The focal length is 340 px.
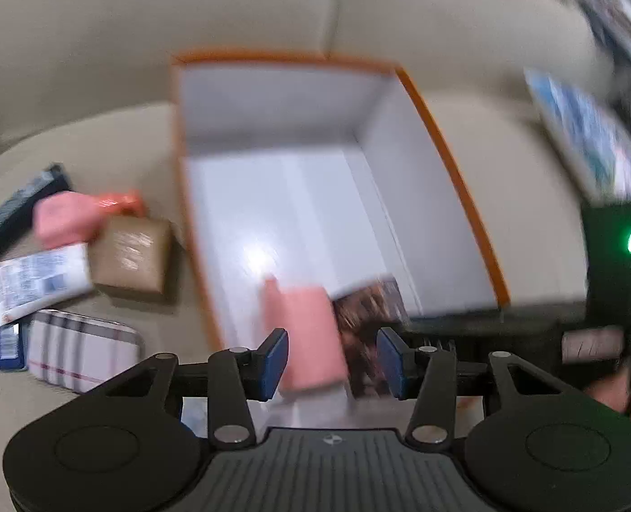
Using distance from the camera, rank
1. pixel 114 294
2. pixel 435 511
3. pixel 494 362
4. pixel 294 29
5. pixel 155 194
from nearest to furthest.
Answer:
pixel 435 511
pixel 494 362
pixel 114 294
pixel 155 194
pixel 294 29

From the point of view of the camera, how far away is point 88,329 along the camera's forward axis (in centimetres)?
20.8

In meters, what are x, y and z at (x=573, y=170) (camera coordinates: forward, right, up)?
(0.443, 0.446, 0.154)

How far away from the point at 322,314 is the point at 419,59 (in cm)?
40.7

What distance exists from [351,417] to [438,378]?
0.633 ft

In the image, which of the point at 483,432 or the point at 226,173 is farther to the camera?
the point at 226,173

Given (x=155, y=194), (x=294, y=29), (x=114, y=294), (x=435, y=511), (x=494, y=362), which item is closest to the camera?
(x=435, y=511)

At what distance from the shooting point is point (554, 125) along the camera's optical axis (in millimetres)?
432

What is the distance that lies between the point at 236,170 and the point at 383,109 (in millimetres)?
154

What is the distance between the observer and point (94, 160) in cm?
27.8

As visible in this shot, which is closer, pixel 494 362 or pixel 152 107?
pixel 494 362

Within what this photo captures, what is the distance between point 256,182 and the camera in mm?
307

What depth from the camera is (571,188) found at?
45.7 cm

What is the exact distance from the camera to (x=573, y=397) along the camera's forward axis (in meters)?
0.059

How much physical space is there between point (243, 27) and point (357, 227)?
0.866 ft

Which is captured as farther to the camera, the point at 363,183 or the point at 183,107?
the point at 363,183

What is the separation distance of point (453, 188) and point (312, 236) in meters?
0.132

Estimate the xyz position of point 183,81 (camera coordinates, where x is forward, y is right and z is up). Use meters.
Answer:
(0.224, -0.105, 0.137)

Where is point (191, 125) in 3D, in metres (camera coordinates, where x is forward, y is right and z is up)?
(0.277, -0.114, 0.120)

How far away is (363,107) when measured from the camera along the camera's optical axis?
0.319m

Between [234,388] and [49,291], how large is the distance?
0.230m

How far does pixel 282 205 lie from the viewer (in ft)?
1.007

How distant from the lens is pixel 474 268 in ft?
0.789
